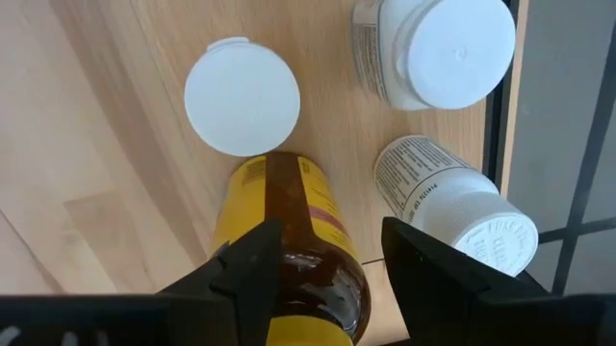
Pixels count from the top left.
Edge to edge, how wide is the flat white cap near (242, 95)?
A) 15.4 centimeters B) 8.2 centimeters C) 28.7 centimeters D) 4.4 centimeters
D)
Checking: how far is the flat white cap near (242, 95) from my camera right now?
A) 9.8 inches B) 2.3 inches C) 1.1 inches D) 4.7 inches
D)
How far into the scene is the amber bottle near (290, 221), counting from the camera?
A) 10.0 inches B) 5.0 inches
B)
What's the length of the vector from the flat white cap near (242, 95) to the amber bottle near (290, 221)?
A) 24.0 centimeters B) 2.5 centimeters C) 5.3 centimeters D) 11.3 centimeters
C)
